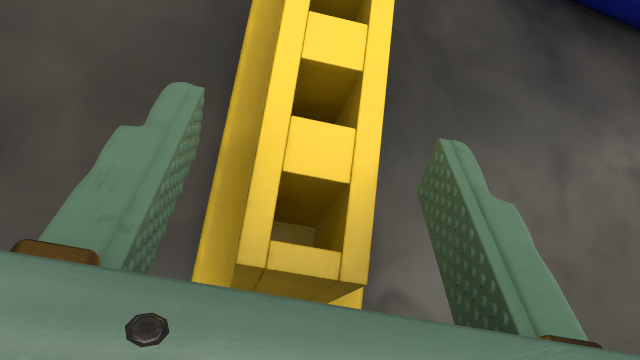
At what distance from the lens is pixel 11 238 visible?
18.0 cm

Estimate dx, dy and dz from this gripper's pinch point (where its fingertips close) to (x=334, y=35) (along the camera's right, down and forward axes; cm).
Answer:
(0.5, -3.5, 1.0)

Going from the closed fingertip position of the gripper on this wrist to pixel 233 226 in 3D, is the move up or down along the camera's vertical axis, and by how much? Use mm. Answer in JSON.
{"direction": "down", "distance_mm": 29}

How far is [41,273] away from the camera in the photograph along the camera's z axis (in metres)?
0.06

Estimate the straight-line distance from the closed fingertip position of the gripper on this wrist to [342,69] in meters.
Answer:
0.03

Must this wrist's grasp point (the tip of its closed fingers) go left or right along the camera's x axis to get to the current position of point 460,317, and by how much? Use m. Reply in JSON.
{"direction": "right", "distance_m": 0.032}

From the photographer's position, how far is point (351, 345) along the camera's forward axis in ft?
0.21

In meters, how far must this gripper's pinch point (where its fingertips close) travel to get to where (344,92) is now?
0.03

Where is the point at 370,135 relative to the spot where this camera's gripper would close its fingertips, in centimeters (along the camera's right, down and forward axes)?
(1.6, -0.2, 0.0)

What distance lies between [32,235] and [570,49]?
0.26 meters

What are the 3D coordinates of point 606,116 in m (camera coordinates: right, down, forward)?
(0.140, -0.031, 0.249)

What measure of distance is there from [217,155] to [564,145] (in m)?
0.16

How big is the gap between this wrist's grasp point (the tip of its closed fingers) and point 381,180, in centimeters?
6.9

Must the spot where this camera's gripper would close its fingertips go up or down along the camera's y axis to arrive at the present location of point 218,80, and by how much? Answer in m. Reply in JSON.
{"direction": "up", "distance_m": 0.031}

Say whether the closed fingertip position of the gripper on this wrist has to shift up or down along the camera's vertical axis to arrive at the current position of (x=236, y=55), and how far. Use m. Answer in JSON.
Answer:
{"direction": "up", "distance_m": 0.043}

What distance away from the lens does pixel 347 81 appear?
16.6 centimetres

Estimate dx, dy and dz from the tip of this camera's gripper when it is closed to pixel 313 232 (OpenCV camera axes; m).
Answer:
(-0.002, 0.032, 0.044)

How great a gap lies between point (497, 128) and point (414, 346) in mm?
189

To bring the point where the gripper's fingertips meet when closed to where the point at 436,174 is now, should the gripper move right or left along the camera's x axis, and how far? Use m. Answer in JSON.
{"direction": "right", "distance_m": 0.034}

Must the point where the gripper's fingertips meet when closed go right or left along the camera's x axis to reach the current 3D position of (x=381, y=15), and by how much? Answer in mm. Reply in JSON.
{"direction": "right", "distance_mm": 21}
